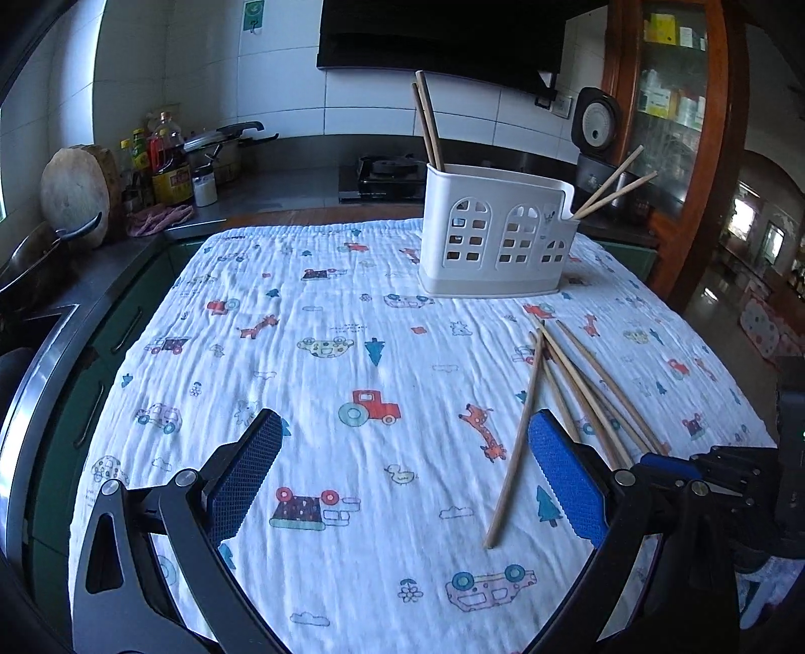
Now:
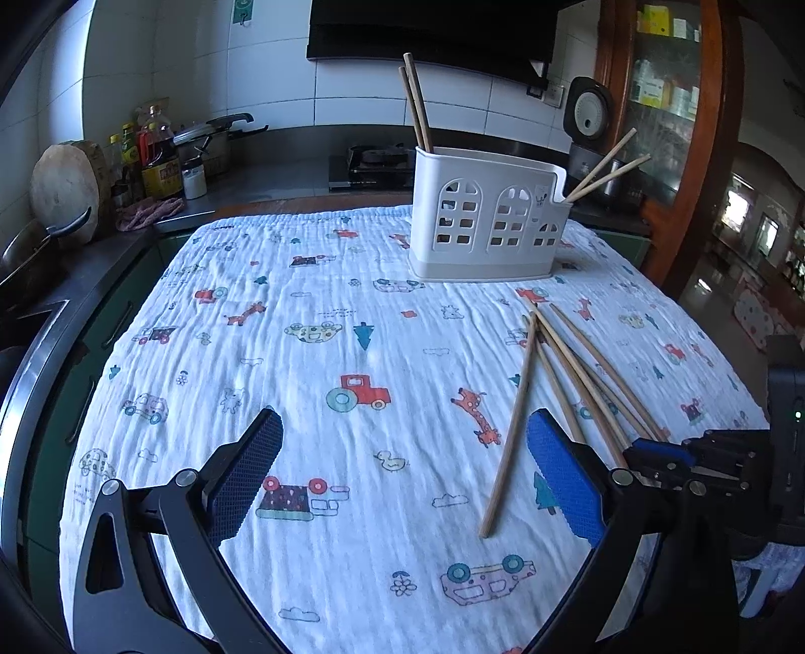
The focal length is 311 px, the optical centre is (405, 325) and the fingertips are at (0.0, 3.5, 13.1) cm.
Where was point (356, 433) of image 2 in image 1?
[368, 447]
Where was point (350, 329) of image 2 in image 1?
[362, 344]
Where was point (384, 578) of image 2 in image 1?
[392, 586]
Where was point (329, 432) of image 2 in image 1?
[341, 446]
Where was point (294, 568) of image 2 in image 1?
[306, 576]
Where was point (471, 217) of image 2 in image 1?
[480, 234]
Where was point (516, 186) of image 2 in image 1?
[525, 205]
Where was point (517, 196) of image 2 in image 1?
[526, 214]
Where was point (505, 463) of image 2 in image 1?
[510, 478]
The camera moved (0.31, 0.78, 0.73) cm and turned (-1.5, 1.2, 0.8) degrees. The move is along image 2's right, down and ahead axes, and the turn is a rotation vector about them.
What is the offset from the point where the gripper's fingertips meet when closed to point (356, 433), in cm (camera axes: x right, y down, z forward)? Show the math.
In image 1: (368, 447)
Lens distortion: small
Without the rotation = (368, 447) rotated by (1.5, -1.2, -0.8) degrees = (363, 439)
Shift in x = 363 - 356 = 7 px, too small to triangulate
Depth by eye ~ 19.7 cm
Right of the camera ~ -3.3 cm
Down from the camera ~ 7.2 cm
From the fingertips = (right, down, depth) - fingertips = (-3.3, 7.2, 19.7) - (0.0, 3.5, 13.1) = (-3.3, 3.7, 6.6) cm
If I closed now, would that point be between the fingertips? no
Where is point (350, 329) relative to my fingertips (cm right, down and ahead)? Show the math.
In image 1: (362, 344)
Lens distortion: small
Without the rotation = (362, 344) rotated by (1.5, -1.2, -0.8) degrees = (356, 337)
Shift in y = 337 - 329 = 8 px, too small to triangulate
Depth by eye ~ 27.3 cm
Right of the camera = (x - centre x) * depth / focal length = (350 - 405) * 27.3 / 311 = -4.8 cm
Down from the camera = (y - centre y) * depth / focal length = (329 - 325) * 27.3 / 311 = 0.4 cm
From the fingertips = (right, down, depth) - fingertips = (-4.8, 0.4, 27.3) - (0.0, 3.5, 13.1) = (-4.8, -3.1, 14.2) cm
If I closed now, would that point be between the fingertips? no
